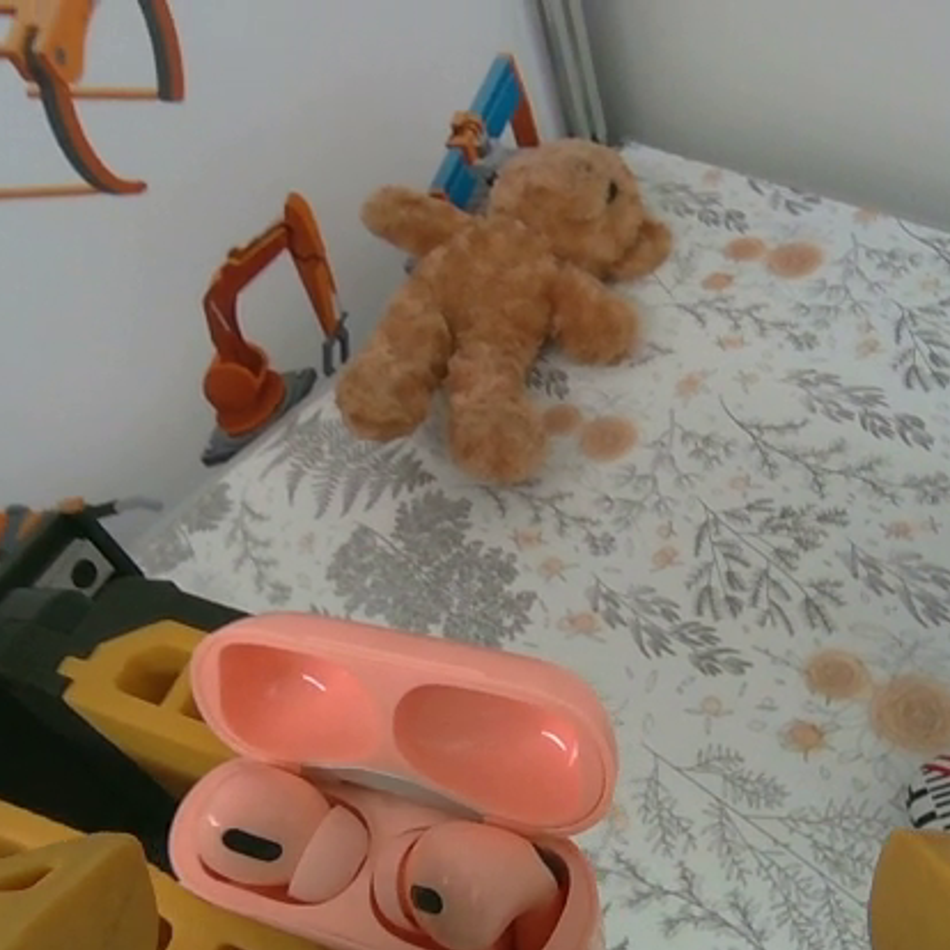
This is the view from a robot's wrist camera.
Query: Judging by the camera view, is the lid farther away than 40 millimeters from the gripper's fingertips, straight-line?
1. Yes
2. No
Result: 2.
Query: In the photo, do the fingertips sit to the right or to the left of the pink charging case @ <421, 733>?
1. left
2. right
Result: 2.
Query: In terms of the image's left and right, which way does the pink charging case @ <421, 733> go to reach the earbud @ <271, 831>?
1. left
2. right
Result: 1.
